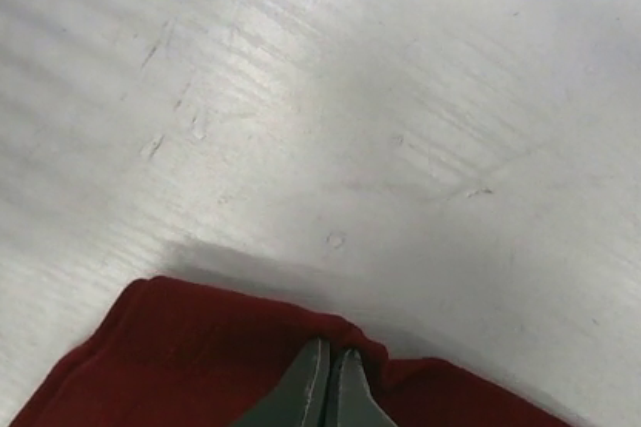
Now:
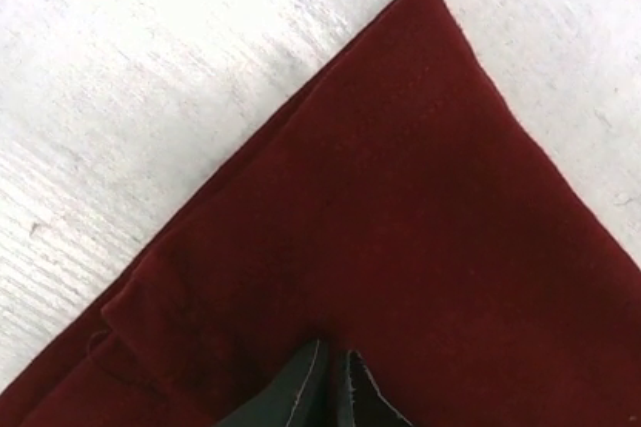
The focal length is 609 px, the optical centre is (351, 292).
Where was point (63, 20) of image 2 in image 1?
out of view
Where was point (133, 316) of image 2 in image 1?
moved
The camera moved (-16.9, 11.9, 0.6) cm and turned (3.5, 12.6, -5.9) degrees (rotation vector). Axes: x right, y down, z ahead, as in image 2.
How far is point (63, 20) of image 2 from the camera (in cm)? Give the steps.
In image 1: out of view, so can't triangulate
Estimated depth ≈ 13.2 cm
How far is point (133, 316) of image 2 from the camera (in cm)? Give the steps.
In image 1: it moved, so can't triangulate
Estimated depth ≈ 14.4 cm
